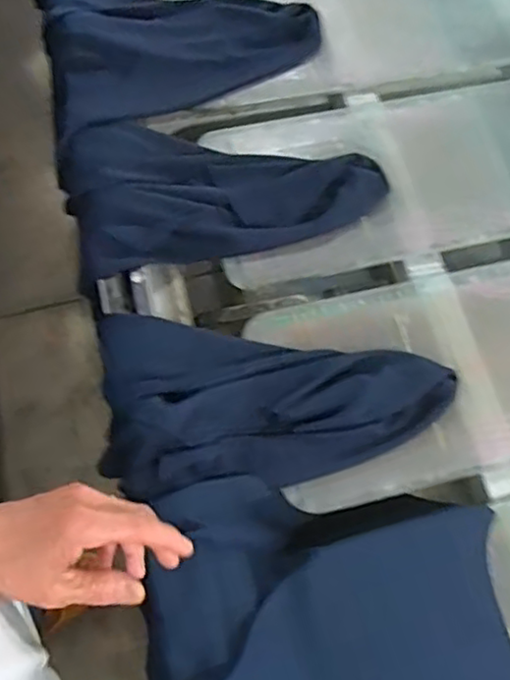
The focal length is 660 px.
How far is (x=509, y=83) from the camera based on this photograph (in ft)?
2.561

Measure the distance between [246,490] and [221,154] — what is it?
0.352 metres

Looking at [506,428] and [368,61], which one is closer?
[506,428]

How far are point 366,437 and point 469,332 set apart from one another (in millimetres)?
149

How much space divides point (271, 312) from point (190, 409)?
141mm

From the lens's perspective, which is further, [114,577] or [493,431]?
[493,431]

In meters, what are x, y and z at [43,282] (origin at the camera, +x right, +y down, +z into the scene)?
(-0.501, -0.136, 1.574)

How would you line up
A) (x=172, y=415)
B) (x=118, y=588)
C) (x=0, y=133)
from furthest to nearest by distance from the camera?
(x=0, y=133)
(x=172, y=415)
(x=118, y=588)

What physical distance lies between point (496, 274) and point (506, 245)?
77mm

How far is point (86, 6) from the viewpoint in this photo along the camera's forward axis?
30.34 inches

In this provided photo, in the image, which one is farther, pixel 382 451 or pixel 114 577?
pixel 382 451

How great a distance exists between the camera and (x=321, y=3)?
0.824 meters

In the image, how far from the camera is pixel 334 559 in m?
0.596

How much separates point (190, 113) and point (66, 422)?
2.725 feet

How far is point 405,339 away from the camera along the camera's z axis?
2.106 feet

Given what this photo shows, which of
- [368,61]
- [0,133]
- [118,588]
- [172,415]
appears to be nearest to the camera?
[118,588]

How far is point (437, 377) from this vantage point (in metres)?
0.604

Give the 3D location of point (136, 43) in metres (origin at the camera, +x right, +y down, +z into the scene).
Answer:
(-0.136, -0.339, 0.756)

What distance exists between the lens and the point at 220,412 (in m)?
0.579

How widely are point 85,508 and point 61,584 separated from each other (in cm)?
5.0

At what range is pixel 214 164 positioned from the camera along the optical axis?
0.691m

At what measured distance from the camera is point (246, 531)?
564mm

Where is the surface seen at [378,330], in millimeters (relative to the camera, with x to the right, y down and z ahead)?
(121, -9, 646)
